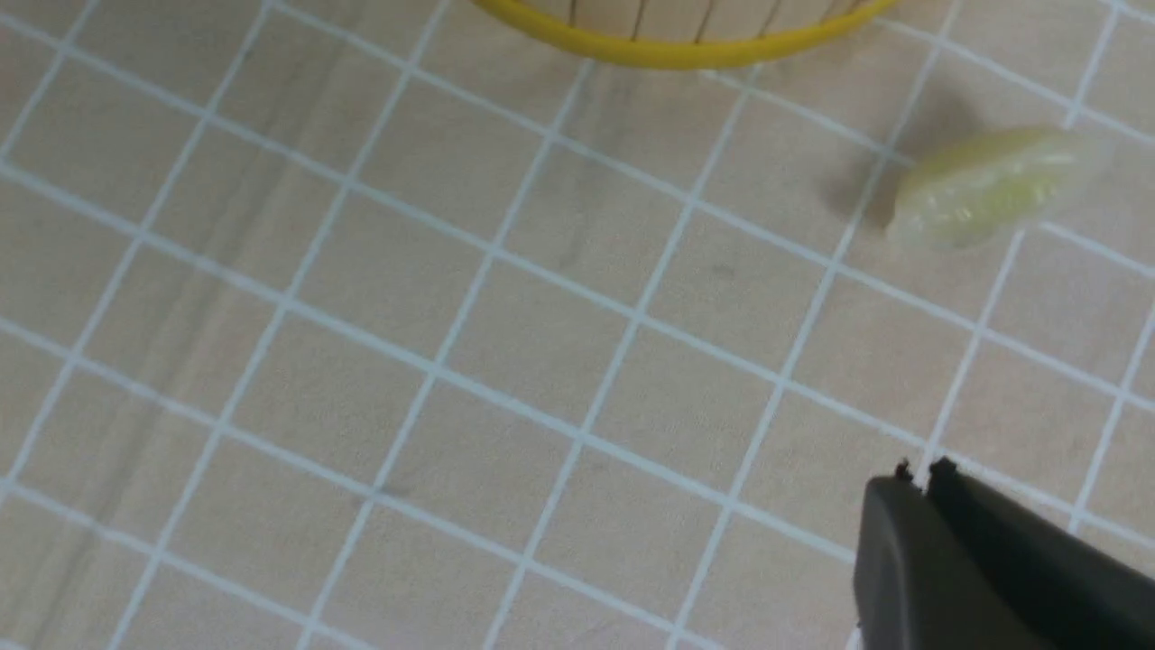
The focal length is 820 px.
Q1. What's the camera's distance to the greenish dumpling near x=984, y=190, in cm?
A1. Looks like 24.4 centimeters.

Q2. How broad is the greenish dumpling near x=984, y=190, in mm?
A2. About 31 millimeters across.

